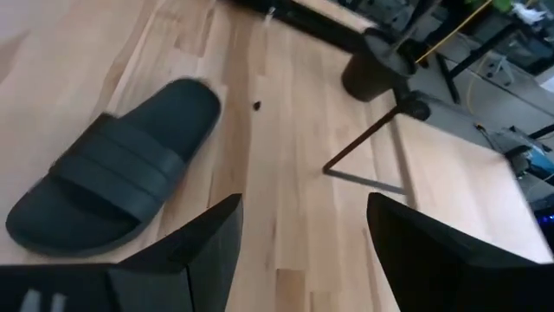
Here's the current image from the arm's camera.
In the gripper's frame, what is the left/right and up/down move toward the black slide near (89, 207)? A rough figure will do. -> left by 181 mm; down by 72 mm
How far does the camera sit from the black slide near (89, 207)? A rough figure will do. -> 246 mm
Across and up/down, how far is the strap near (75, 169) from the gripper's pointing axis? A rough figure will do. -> left by 181 mm; down by 35 mm
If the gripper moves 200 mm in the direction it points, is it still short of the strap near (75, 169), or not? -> no
